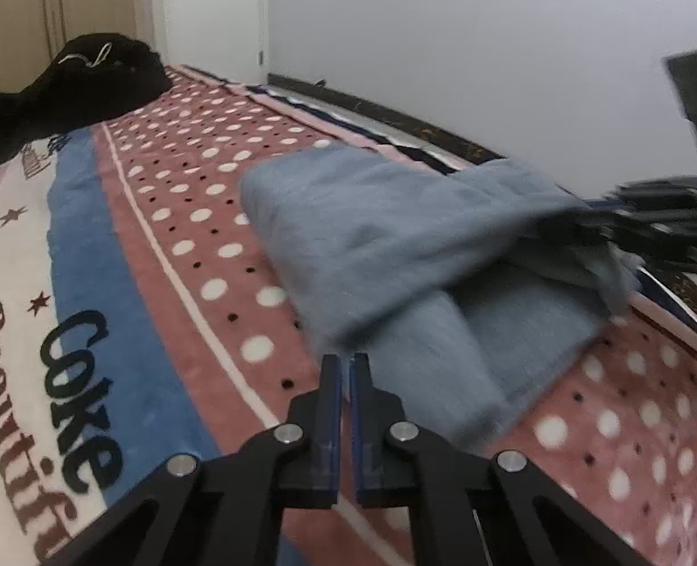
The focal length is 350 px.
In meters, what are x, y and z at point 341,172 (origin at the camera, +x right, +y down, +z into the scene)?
(-0.004, -0.066, 0.203)

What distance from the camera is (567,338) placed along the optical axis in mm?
166

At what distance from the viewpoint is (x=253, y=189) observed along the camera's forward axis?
0.20 meters

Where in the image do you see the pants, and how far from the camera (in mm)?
(374, 243), 142 mm

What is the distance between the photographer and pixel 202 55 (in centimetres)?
192.5

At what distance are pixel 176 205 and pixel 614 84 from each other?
58.43 inches

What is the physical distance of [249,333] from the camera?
20.5 centimetres

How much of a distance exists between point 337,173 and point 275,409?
13.8cm

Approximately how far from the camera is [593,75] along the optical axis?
0.92 m

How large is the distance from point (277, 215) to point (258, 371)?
8.6 cm

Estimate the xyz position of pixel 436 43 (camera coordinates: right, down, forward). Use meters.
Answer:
(0.429, -1.140, 1.338)

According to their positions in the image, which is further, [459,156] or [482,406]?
[459,156]

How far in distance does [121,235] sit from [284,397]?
0.23 meters

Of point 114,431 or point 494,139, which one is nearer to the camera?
point 114,431

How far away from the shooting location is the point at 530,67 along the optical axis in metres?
1.10

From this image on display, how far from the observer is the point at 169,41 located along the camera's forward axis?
1677mm

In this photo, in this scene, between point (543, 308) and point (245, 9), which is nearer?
point (543, 308)

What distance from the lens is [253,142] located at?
0.40 m
